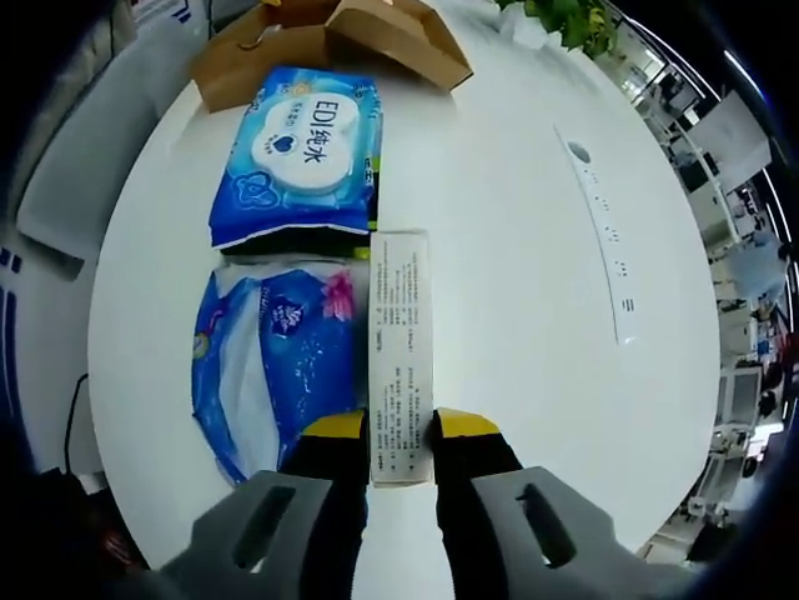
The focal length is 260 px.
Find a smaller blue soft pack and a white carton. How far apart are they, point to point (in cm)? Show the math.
Smaller blue soft pack: pixel (303, 163), depth ≈ 14.6 cm
White carton: pixel (401, 319), depth ≈ 11.3 cm
Difference in the image plane ≈ 11.4 cm
Depth difference = 14.6 - 11.3 = 3.3 cm
Distance = √(difference in the image plane² + depth difference²) = √(11.4² + 3.3²) = 11.9 cm
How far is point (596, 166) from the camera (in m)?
0.259
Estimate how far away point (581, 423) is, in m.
0.174
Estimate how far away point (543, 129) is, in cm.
25.6
